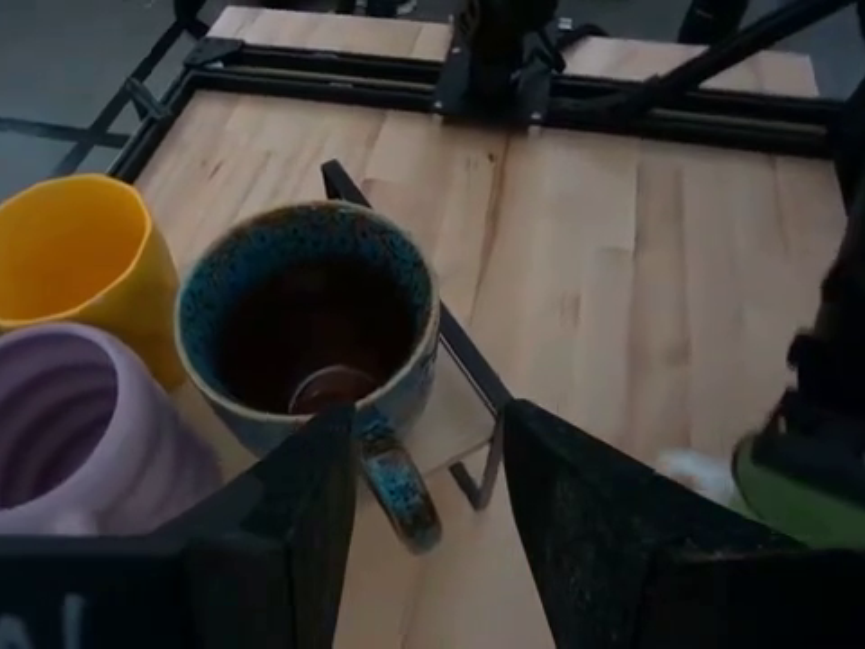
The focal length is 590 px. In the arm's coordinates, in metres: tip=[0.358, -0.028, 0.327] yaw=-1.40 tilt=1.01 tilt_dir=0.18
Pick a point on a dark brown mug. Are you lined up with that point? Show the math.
Dark brown mug: at (310, 334)
Spot straight below the gripper: below the picture
Offset right in the picture ≈ -0.048 m
Offset up in the picture ≈ 0.114 m
Picture right, in the arm's axes = (cos(yaw), sin(yaw)) = (cos(-1.40), sin(-1.40)) = (0.170, -0.985)
Picture up, in the arm's axes = (-sin(yaw), cos(yaw)) = (0.985, 0.170)
Move = offset right × picture right + offset up × picture up = -0.048 × (0.170, -0.985) + 0.114 × (0.985, 0.170) = (0.104, 0.067) m
Goal = tip + move = (0.358, -0.028) + (0.104, 0.067) = (0.462, 0.039) m
Length of the move = √(0.104² + 0.067²) = 0.124 m
Lined up (within 0.02 m)? 0.124 ≥ 0.02, so no
